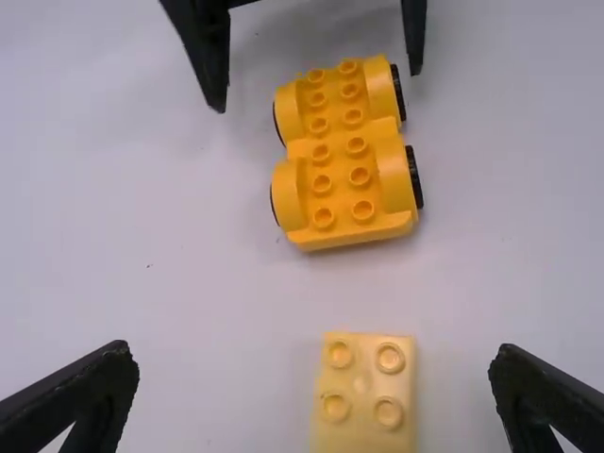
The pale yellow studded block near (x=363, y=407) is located 1.3 in from the end effector's fingertips.
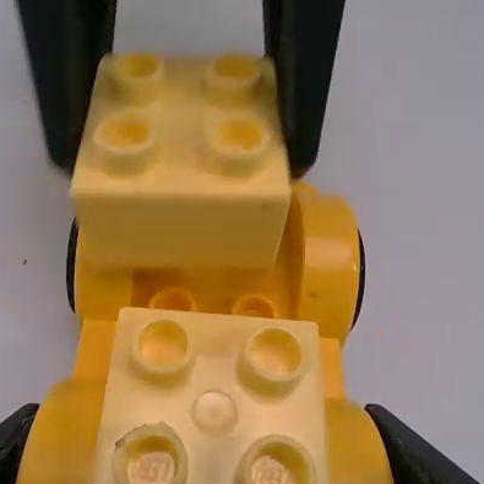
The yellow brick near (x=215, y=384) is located 1.2 in from the end effector's fingertips.
